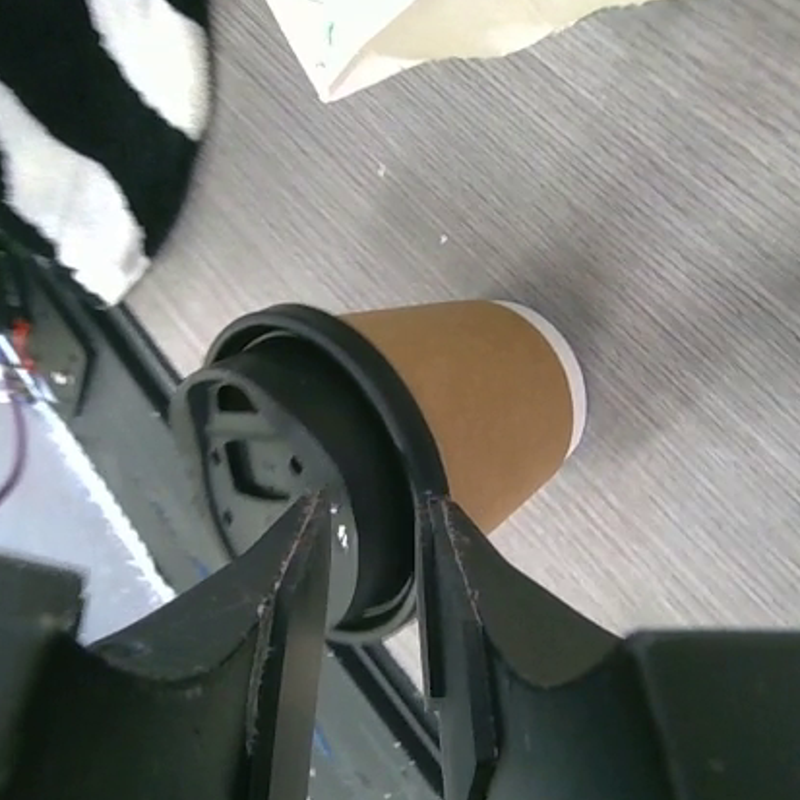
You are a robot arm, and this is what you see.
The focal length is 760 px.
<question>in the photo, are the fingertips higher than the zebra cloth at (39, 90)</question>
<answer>No.</answer>
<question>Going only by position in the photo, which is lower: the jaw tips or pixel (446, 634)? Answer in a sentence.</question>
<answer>In the photo, pixel (446, 634) appears lower than the jaw tips.</answer>
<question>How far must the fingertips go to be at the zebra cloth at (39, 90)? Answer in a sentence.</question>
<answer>The distance from the fingertips to the zebra cloth at (39, 90) is 24.7 cm.</answer>
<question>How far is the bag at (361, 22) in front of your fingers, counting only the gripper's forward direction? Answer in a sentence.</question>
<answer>In the pointing direction, the distance still to close between the jaws and the bag at (361, 22) is 4.7 cm.</answer>
